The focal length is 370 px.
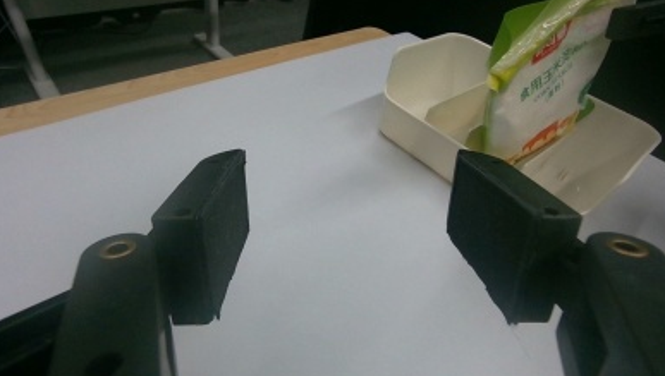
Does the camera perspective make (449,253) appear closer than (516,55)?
No

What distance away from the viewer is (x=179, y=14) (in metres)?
2.12

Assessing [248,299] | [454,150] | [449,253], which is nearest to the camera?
[248,299]

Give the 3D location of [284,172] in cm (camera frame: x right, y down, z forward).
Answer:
(-4.6, -1.5, 35.6)

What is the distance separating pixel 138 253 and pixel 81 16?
2237mm

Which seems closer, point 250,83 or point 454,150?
point 454,150

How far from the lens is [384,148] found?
16.26 inches

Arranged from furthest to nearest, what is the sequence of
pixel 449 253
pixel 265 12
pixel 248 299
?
pixel 265 12 → pixel 449 253 → pixel 248 299

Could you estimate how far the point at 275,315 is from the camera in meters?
0.25

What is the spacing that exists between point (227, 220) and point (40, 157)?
32.7 centimetres

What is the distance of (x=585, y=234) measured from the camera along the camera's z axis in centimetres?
36.9

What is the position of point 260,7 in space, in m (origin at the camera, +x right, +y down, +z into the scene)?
(-0.462, -1.154, 2.389)

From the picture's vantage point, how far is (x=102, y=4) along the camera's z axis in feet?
4.87

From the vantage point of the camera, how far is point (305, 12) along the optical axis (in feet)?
8.07

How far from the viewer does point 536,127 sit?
1.069ft

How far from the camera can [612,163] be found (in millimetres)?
370

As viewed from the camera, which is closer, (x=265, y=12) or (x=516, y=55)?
(x=516, y=55)

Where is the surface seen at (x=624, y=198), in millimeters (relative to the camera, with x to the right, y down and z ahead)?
(330, 12, 422)

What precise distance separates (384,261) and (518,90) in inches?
6.58

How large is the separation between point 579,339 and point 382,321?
0.20m

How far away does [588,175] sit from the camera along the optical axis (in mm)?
391

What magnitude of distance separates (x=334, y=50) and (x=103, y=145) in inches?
14.30

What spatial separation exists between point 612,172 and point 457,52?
0.21 m
